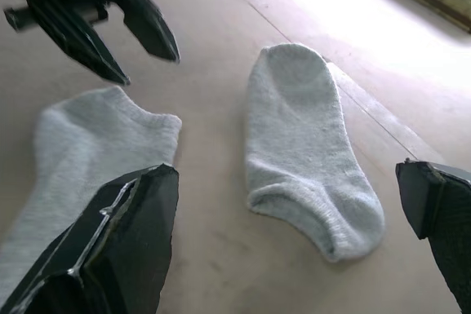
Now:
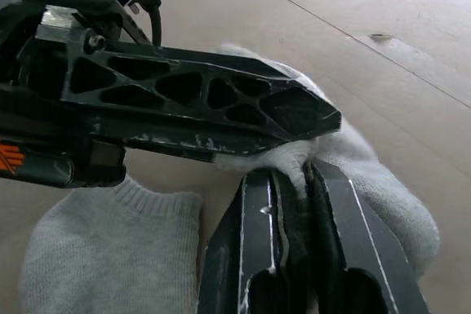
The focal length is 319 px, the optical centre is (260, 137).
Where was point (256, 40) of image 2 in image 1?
[236, 37]
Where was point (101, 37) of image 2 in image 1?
moved
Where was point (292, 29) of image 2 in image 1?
[263, 37]
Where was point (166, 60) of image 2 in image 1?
moved
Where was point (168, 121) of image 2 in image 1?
moved
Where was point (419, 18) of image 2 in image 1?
[349, 55]
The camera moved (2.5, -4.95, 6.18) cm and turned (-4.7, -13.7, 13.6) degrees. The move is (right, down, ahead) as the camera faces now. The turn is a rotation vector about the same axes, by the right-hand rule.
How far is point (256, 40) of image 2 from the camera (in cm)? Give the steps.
Match in image 1: (236, 37)
Lens distortion: small
Without the rotation = (236, 37) rotated by (4.7, 13.7, -13.6) degrees = (286, 7)
Parallax in y = 7 - 40 = -33 px
Pixels from centre = 7 - 137 = -130 px
Depth = (focal length * move down - pixels from centre * move ahead) / parallax = (319 * (-4.95) - (-130) * 6.18) / (-33) = (-1579.05 - (-803.4)) / (-33) = -775.65 / (-33) = 23.5 cm
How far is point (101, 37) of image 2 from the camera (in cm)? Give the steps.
Match in image 1: it moved, so can't triangulate
Depth by eye: about 9.2 cm
